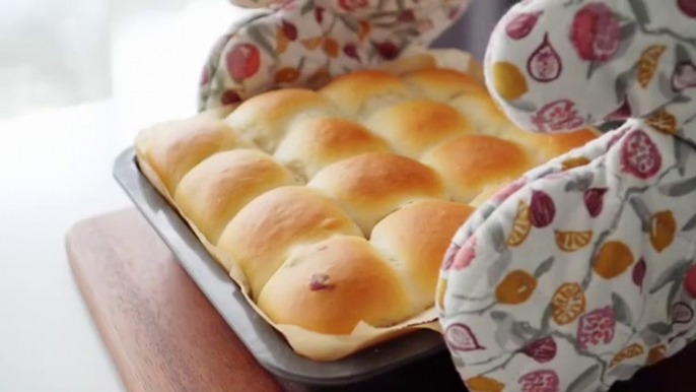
<question>At what distance from the camera does point [274, 285] appear?
[A] 0.670 m
[B] 1.006 m</question>
<answer>A</answer>
<question>The pull-apart dinner roll at [336, 288] — depth?
[A] 0.316 m
[B] 1.337 m
[C] 0.650 m
[D] 2.751 m</question>
<answer>C</answer>
<question>What distance is point [296, 197] from the camera at?
[A] 0.369 m
[B] 1.418 m
[C] 0.723 m</question>
<answer>C</answer>
<question>From the camera, how far is point [467, 331]?
[A] 0.293 m
[B] 0.150 m
[C] 1.116 m
[D] 0.572 m</question>
<answer>D</answer>
<question>Next, the distance between the pull-apart dinner roll at [336, 288] and point [467, 331].
[A] 0.439 m
[B] 0.204 m
[C] 0.095 m</question>
<answer>C</answer>
<question>Give me the depth of point [217, 211].
[A] 1.517 m
[B] 0.744 m</question>
<answer>B</answer>
